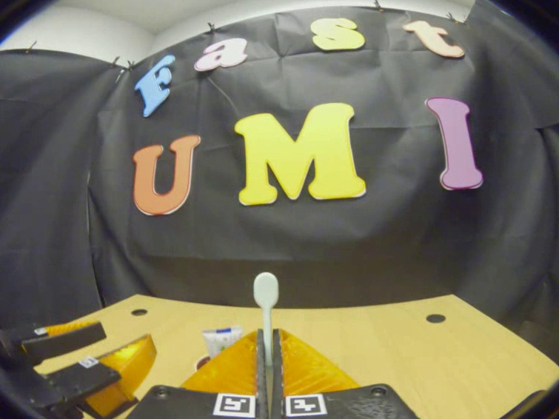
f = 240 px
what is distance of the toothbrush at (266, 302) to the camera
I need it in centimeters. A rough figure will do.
13
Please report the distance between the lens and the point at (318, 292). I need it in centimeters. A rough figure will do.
64
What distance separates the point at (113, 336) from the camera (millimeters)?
426
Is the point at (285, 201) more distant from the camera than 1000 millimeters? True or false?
false
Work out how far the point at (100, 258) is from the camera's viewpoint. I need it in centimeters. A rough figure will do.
81
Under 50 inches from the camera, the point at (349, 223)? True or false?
true
